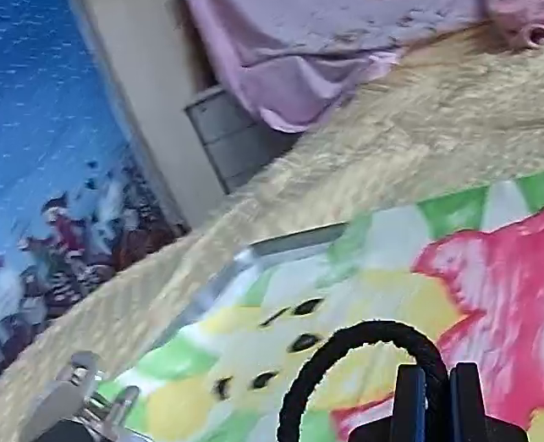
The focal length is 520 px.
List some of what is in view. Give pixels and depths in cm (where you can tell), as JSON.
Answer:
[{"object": "black braided hair tie", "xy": [354, 339]}, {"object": "clip", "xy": [102, 439], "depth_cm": 17.5}]

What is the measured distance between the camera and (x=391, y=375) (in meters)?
0.269

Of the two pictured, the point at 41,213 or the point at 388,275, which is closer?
the point at 388,275

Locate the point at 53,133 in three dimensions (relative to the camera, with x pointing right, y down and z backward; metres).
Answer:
(-0.512, -0.197, -1.111)

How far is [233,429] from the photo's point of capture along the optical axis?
0.287 m

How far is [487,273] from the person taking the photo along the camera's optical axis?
309 mm

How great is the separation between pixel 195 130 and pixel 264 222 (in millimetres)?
1140

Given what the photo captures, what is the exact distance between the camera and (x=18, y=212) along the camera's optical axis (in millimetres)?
996

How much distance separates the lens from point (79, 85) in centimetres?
119.9

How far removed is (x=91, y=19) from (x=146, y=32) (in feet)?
0.696

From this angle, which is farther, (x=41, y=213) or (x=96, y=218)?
(x=96, y=218)

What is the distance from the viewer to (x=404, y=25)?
124.1cm

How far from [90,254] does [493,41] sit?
1024mm

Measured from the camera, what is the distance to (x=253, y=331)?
0.383 meters

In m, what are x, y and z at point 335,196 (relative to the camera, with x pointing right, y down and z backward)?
(0.066, -0.025, -0.541)

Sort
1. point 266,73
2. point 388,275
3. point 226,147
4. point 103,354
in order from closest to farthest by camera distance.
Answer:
point 388,275
point 103,354
point 266,73
point 226,147

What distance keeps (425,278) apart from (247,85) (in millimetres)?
1217

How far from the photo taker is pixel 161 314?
18.18 inches
